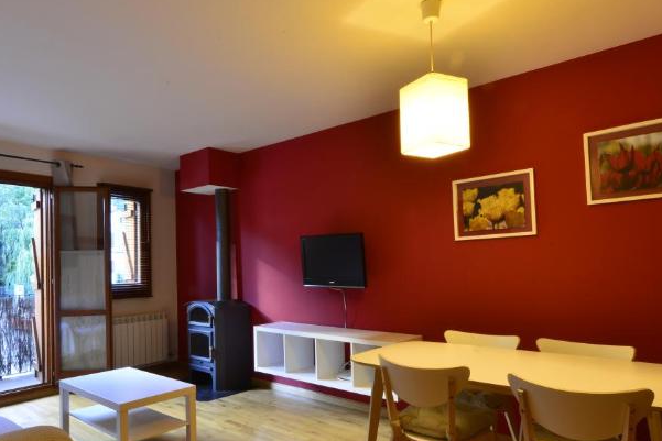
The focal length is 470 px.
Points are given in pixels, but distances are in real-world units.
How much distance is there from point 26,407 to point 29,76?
9.54 ft

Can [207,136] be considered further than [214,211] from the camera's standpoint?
No

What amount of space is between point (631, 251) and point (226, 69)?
2.68m

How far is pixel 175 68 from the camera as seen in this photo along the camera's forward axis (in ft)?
9.63

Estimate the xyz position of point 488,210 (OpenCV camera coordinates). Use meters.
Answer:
(1.09, -0.05, 3.49)

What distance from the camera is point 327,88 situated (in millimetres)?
3447

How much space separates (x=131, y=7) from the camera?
2243mm

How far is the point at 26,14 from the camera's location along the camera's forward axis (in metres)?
2.21

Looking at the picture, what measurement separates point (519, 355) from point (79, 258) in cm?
414

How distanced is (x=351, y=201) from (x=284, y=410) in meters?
1.92

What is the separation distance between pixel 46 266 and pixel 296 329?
2.66m

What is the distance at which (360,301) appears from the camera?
4.09 meters

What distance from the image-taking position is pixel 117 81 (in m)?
3.07

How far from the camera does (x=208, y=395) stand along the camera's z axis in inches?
168

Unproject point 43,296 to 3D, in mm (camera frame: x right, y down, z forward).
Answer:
(-2949, 776, 4401)

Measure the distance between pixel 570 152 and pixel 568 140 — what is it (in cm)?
8

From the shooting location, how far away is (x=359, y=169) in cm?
419

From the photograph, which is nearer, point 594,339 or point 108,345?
point 594,339

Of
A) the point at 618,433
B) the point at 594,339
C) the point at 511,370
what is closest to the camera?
the point at 618,433

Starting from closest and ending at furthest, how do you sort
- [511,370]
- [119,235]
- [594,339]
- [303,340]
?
[511,370], [594,339], [303,340], [119,235]

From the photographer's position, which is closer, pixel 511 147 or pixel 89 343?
pixel 511 147

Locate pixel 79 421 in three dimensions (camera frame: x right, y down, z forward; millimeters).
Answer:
(-2038, 1631, 3427)

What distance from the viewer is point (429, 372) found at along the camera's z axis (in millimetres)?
2072
